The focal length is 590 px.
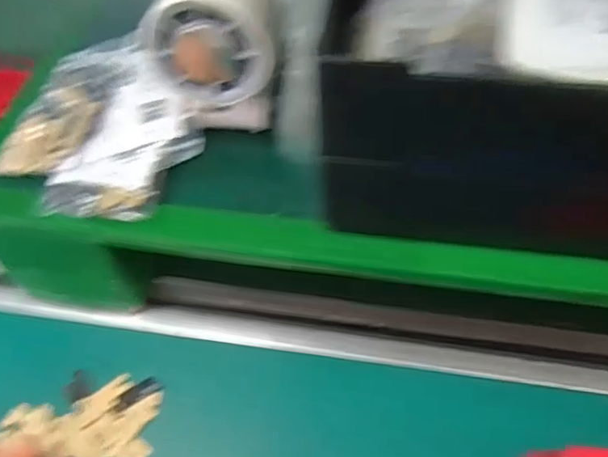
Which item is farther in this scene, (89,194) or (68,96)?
(68,96)

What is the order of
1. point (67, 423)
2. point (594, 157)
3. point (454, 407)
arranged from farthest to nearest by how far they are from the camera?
point (454, 407)
point (67, 423)
point (594, 157)

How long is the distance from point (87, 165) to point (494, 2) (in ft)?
0.739

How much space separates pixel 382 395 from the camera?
1.965 ft

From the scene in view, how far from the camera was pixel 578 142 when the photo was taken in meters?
0.321

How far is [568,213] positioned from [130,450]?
28.8 centimetres

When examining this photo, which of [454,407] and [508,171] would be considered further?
[454,407]

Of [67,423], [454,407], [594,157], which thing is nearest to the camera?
[594,157]

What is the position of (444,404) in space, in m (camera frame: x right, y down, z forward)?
(0.135, 0.170, 0.574)

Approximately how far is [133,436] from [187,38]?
23.4cm

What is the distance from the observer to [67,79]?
372mm

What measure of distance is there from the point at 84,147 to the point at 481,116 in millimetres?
227

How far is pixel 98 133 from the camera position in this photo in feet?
1.123

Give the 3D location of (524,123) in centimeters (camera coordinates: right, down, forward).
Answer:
(12.1, -5.8, 33.1)

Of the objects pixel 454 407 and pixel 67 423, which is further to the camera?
pixel 454 407

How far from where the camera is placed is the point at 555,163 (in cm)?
32.8

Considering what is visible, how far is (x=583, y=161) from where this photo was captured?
32.1 cm

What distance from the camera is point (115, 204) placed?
1.043 feet

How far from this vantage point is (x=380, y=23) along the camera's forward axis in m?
0.277

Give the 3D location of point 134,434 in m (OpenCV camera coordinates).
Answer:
(-0.104, 0.126, 0.358)

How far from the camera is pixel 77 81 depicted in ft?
1.207

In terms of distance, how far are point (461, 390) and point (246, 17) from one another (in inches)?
16.75

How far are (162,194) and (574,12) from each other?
21.7 centimetres
